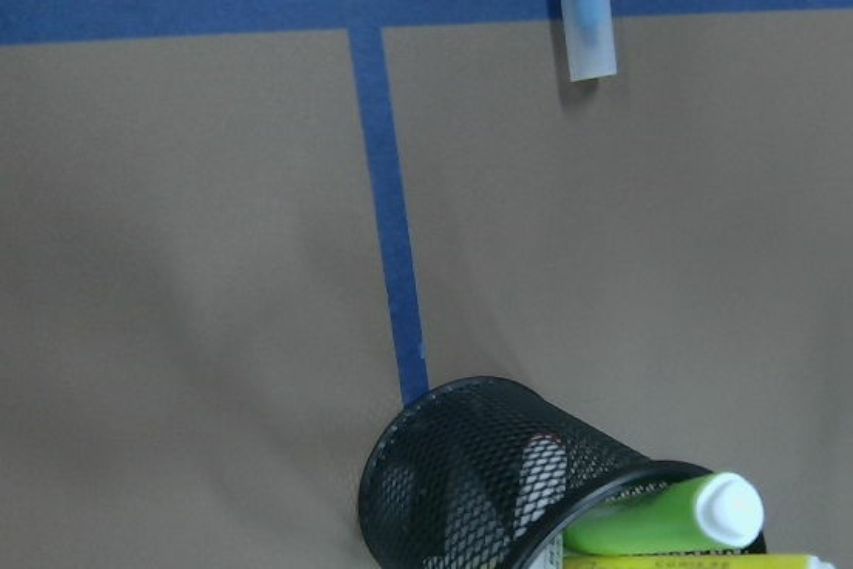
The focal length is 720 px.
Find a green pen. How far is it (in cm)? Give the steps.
Position in the image: (705, 514)
Opposite edges: (661, 489), (666, 551)
Apparent span = sqrt((666 - 661)^2 + (551 - 489)^2) = 62 px
Actual span ≈ 1.4 cm
Distance = focal length * actual span / apparent span = 720 * 1.4 / 62 = 16.3 cm
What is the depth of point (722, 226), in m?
0.281
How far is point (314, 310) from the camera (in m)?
0.218
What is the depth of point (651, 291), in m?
0.274
